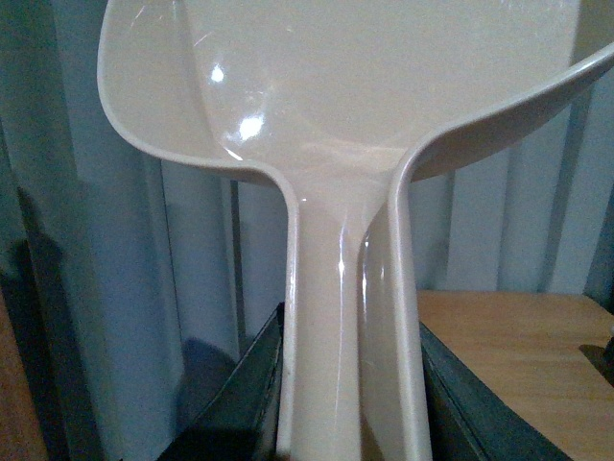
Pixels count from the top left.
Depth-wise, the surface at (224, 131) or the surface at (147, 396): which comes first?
That's the surface at (224, 131).
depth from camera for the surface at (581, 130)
About 608 millimeters.
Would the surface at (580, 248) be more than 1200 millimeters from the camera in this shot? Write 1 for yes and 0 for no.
0
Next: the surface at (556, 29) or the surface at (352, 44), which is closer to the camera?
The nearer one is the surface at (556, 29).
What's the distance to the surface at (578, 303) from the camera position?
It's 664 millimeters away.
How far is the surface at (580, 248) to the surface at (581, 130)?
Just about 204 millimeters.
